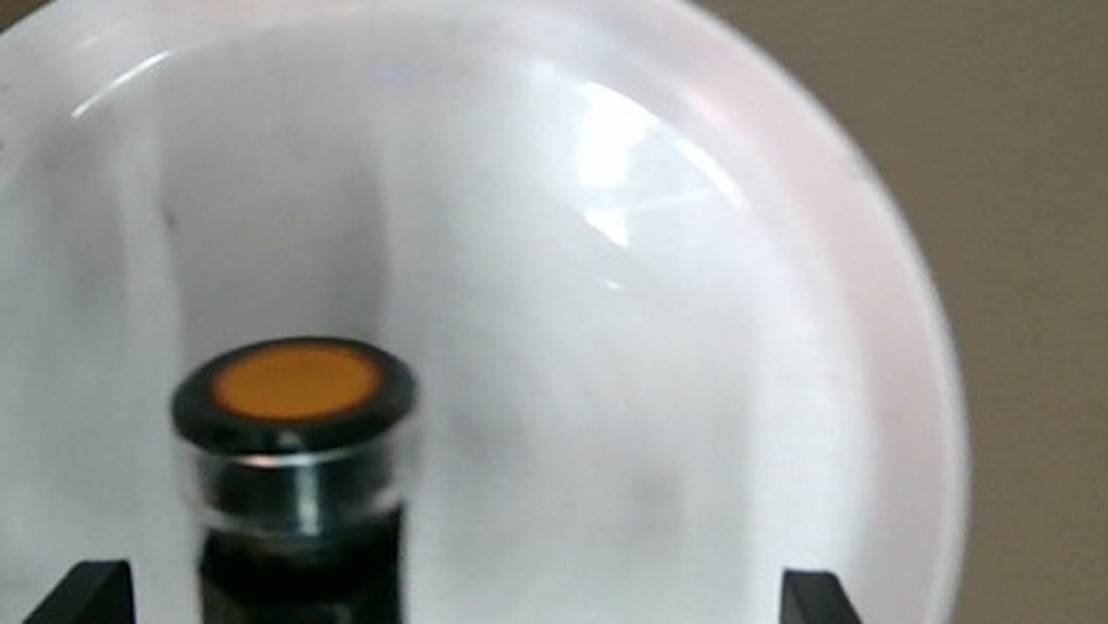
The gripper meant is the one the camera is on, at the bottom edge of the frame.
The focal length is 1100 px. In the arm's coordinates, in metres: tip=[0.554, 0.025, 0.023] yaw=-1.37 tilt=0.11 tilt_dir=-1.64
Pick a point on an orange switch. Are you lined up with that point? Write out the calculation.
Orange switch: pixel (296, 563)
Going straight down, the gripper lands at: (461, 535)
Offset right in the picture ~ -0.024 m
Offset up in the picture ~ 0.012 m, after correcting for the viewing angle (in raw pixels, the point is below the landing spot)
Picture right, in the arm's axes = (cos(yaw), sin(yaw)) = (cos(-1.37), sin(-1.37)) = (0.199, -0.980)
Picture up, in the arm's axes = (-sin(yaw), cos(yaw)) = (0.980, 0.199)
Move = offset right * picture right + offset up * picture up = -0.024 * (0.199, -0.980) + 0.012 * (0.980, 0.199) = (0.007, 0.026) m
Goal = tip + move = (0.554, 0.025) + (0.007, 0.026) = (0.561, 0.051) m
Distance to move = sqrt(0.007**2 + 0.026**2) = 0.027 m
Lined up (within 0.02 m)? 0.027 >= 0.02, so no
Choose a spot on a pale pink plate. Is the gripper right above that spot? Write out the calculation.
Pale pink plate: pixel (562, 165)
Going straight down, the gripper lands at: (461, 535)
Offset right in the picture ~ 0.018 m
Offset up in the picture ~ 0.062 m
Picture right, in the arm's axes = (cos(yaw), sin(yaw)) = (cos(-1.37), sin(-1.37)) = (0.199, -0.980)
Picture up, in the arm's axes = (-sin(yaw), cos(yaw)) = (0.980, 0.199)
Move = offset right * picture right + offset up * picture up = 0.018 * (0.199, -0.980) + 0.062 * (0.980, 0.199) = (0.064, -0.005) m
Goal = tip + move = (0.554, 0.025) + (0.064, -0.005) = (0.618, 0.020) m
Distance to move = sqrt(0.064**2 + (-0.005)**2) = 0.064 m
Lined up (within 0.02 m)? 0.064 >= 0.02, so no
